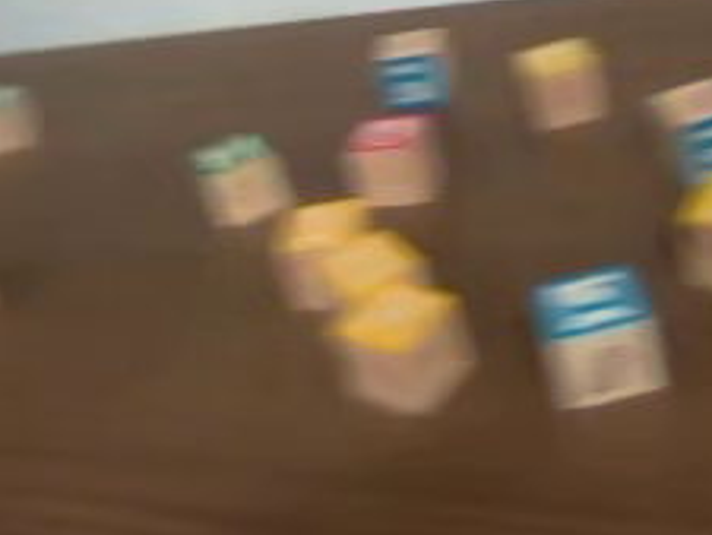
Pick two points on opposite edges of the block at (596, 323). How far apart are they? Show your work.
Real size: about 4.2 cm
Edges: (584, 272), (614, 399)
Apparent size = sqrt((614 - 584)^2 + (399 - 272)^2) = 130 px
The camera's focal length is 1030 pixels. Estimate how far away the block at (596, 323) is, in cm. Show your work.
Depth = focal length * real size / apparent size = 1030 * 4.2 / 130 = 33.3 cm
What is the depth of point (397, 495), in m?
0.321
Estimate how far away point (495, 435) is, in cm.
33.4
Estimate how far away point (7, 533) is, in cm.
34.6
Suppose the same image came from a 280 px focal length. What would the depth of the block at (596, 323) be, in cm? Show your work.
Depth = focal length * real size / apparent size = 280 * 4.2 / 130 = 9.0 cm
